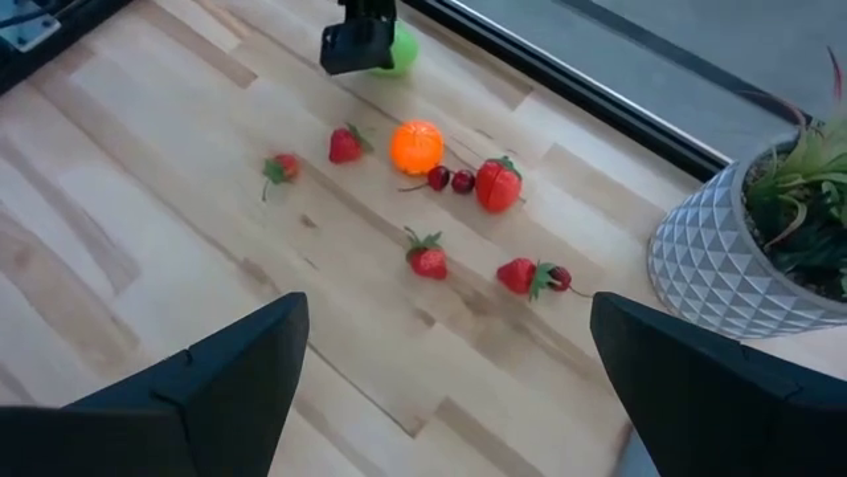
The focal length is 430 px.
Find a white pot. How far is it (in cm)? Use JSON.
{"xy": [719, 284], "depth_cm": 30.8}
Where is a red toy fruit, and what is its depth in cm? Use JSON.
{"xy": [498, 179], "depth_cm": 38.8}
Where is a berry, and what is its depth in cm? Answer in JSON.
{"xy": [463, 179], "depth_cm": 41.3}
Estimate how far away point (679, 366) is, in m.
0.077
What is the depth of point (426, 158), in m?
0.407
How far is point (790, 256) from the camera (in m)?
0.255
